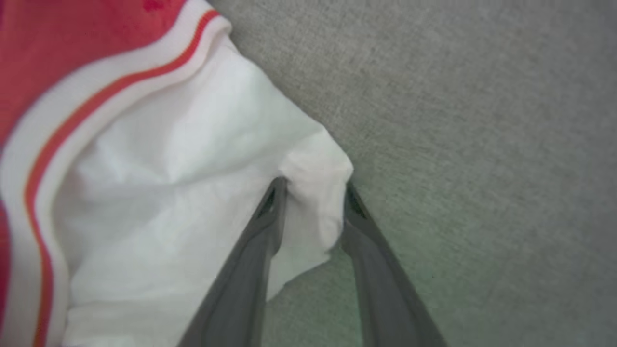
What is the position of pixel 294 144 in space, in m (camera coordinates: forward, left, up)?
(0.088, 0.005, 0.010)

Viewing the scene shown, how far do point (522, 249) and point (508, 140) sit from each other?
0.049 meters

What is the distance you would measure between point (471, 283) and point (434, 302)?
1.8cm

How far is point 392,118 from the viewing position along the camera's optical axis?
0.090m

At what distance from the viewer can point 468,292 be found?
9.9 cm

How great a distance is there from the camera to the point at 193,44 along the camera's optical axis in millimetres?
77

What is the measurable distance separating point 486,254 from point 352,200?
2.59 inches

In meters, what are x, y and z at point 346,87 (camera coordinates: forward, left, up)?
(0.088, -0.015, 0.032)

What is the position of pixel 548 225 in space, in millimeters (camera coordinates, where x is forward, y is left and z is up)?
(99, -107, -24)

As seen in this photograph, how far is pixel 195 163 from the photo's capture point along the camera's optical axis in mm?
82

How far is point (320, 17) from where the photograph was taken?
0.280ft

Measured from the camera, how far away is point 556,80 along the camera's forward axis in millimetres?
95

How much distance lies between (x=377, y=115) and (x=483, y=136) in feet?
0.148

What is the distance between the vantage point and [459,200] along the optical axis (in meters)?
0.095

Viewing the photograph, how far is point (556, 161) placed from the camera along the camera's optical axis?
97 millimetres

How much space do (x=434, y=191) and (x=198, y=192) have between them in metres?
0.093

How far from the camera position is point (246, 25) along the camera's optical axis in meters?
0.084
